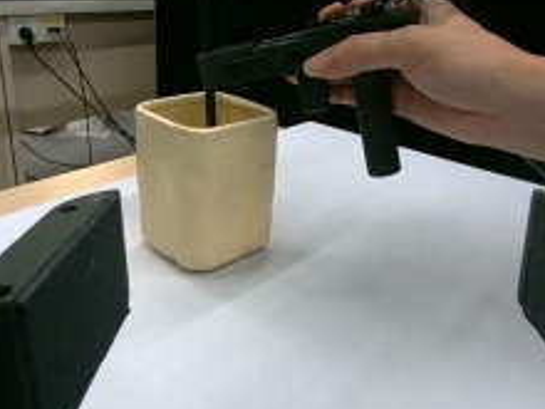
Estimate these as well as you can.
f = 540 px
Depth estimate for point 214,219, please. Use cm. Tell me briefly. From where the picture was taken, point 214,219 is about 36.4 centimetres away.
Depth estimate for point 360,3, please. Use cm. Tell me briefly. From where the picture was taken, point 360,3 is about 33.6 centimetres away.
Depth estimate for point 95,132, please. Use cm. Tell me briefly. From where the picture was taken, point 95,132 is about 181.8 centimetres away.
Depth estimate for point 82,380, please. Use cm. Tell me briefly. From where the picture was taken, point 82,380 is about 8.0 centimetres away.
